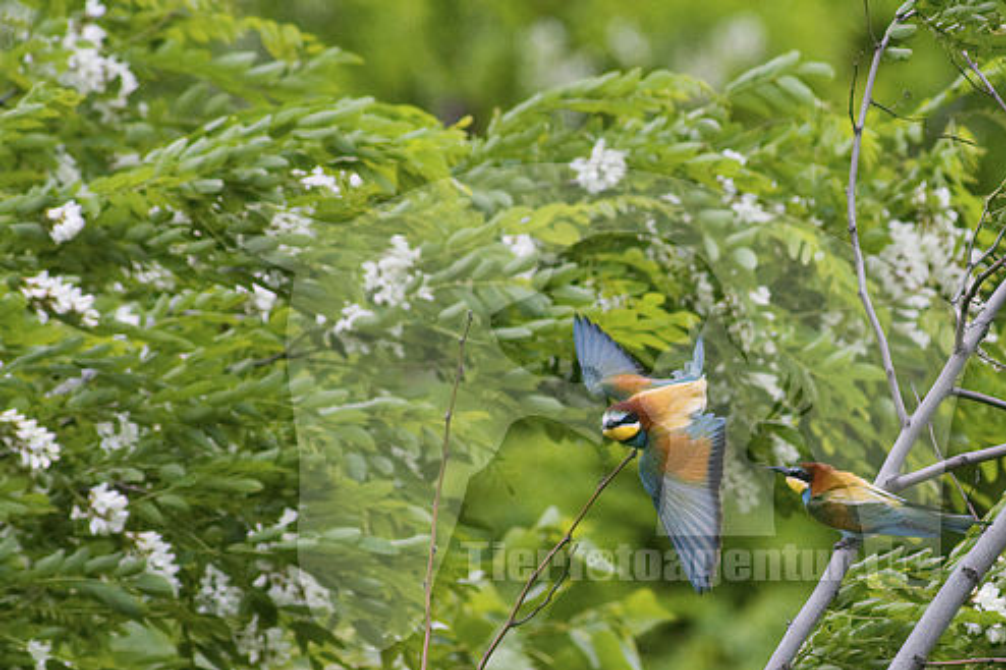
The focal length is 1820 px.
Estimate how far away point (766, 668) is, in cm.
131.8
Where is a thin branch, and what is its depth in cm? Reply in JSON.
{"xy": [884, 475], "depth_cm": 128.2}
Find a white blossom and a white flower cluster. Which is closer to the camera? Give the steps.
White blossom: at (94, 66), depth ≈ 200.6 cm
White flower cluster: at (923, 257), depth ≈ 157.0 cm
Compare the depths: 157.0 < 200.6
Answer: white flower cluster
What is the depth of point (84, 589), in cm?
156.6
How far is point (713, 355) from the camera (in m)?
1.374
